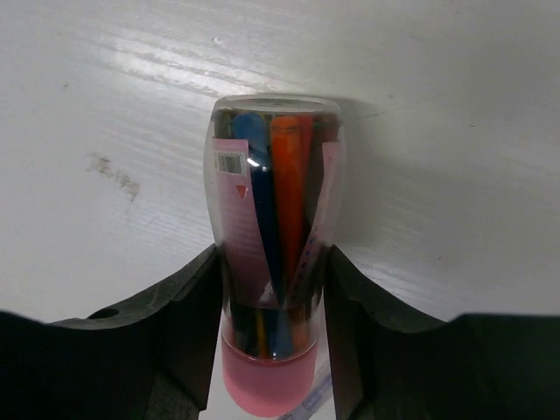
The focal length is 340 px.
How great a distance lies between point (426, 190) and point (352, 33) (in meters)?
0.068

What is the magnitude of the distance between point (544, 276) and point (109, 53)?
0.206 meters

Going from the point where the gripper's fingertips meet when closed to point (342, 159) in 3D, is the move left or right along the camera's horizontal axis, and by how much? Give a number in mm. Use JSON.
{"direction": "right", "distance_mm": 27}

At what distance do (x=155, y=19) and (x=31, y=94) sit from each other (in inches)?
2.63

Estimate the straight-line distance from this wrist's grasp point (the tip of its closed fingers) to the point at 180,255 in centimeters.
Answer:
4.9

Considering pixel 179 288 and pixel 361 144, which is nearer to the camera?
pixel 179 288

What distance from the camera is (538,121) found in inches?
5.00

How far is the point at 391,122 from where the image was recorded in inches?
5.26

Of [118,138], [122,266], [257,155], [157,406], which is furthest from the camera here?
[122,266]

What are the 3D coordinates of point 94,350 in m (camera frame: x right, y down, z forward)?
(-0.028, 0.020, 0.049)

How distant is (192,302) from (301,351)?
0.185ft

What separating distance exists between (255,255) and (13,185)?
0.135 metres

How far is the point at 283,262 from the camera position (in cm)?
11.5

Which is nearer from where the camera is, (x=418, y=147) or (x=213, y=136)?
(x=213, y=136)

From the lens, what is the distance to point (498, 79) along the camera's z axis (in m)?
0.124

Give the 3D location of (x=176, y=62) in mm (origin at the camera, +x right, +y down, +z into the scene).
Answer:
(-44, -58, 136)

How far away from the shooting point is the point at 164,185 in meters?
0.155

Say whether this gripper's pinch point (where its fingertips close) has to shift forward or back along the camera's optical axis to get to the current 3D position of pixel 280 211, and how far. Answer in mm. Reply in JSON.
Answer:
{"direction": "back", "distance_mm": 41}

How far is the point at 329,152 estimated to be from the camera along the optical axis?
109 millimetres

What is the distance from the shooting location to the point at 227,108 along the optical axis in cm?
10.9

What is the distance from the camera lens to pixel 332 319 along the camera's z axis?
11.5 cm

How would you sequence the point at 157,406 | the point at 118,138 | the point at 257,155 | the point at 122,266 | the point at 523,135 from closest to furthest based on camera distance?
the point at 157,406, the point at 257,155, the point at 523,135, the point at 118,138, the point at 122,266

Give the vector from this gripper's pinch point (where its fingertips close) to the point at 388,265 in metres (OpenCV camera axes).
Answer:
(0.051, 0.007, 0.005)

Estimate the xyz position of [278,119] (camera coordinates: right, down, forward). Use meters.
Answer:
(-0.003, -0.026, 0.100)

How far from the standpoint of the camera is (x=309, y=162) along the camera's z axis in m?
0.105

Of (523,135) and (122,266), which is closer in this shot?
(523,135)

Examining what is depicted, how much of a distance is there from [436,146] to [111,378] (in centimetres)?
12.9
